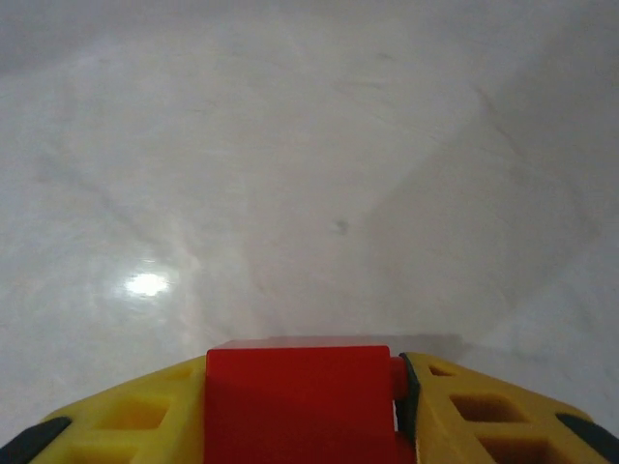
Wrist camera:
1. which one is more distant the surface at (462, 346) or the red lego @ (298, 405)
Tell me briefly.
The surface at (462, 346) sits farther back.
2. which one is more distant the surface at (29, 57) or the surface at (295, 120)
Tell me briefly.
The surface at (29, 57) sits farther back.
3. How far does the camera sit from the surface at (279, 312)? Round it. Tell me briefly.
Around 12 cm.
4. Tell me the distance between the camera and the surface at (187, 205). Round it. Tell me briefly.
It's about 13 cm away.
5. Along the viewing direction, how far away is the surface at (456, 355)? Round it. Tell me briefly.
Its depth is about 11 cm.
